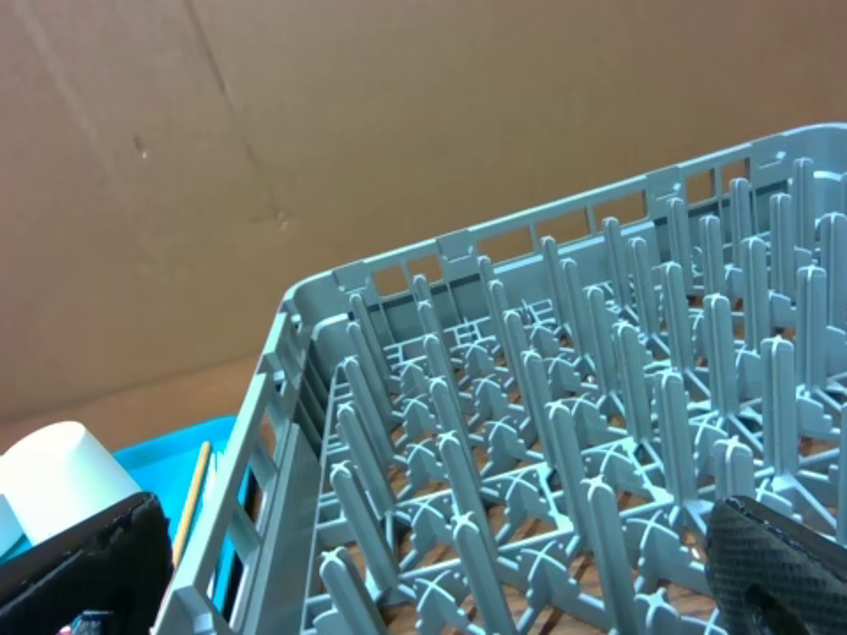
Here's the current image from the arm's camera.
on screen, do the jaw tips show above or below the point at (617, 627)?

above

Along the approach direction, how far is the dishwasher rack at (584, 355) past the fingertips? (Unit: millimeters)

305mm

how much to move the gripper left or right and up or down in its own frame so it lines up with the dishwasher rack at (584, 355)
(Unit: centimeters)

right: 10.7cm, down: 13.3cm

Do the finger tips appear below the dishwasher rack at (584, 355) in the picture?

yes

